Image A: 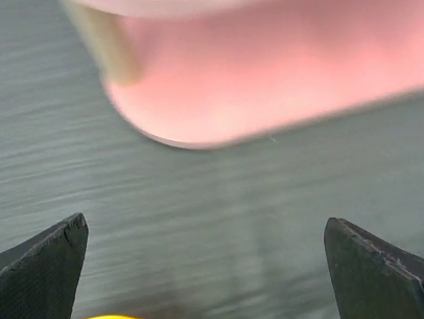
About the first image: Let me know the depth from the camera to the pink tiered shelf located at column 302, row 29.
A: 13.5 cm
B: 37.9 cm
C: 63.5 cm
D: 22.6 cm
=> B
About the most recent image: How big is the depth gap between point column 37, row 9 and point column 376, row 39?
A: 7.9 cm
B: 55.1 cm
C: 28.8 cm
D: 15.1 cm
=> A
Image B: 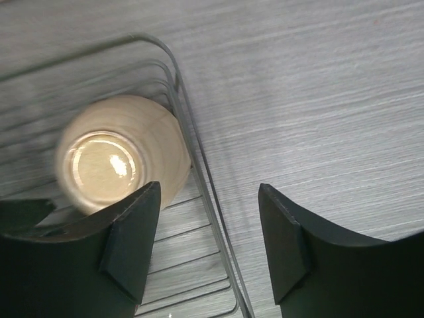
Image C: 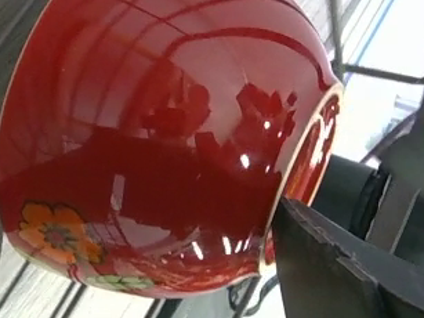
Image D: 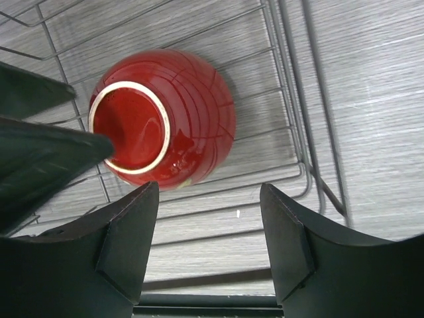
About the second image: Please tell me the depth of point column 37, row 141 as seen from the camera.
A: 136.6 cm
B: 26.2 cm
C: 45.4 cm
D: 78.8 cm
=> B
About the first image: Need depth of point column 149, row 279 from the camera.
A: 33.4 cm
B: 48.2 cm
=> A
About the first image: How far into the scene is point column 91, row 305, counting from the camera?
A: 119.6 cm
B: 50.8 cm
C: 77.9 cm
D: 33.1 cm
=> D
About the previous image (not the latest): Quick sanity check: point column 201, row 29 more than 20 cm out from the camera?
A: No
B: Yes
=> A
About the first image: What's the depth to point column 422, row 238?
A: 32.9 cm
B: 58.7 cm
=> A
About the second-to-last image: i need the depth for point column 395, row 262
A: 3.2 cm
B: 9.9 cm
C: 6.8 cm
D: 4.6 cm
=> B
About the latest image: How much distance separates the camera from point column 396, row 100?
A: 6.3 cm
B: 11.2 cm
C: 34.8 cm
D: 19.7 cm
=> D
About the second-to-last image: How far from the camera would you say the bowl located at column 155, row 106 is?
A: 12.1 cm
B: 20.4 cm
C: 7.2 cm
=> A
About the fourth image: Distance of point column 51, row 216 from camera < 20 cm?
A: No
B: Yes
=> A
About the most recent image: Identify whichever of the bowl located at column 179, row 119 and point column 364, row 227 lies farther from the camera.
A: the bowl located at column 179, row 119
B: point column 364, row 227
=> B
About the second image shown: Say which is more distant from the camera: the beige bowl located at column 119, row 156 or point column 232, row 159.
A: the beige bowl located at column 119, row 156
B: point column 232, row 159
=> B
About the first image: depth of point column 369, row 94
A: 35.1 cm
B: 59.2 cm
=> A
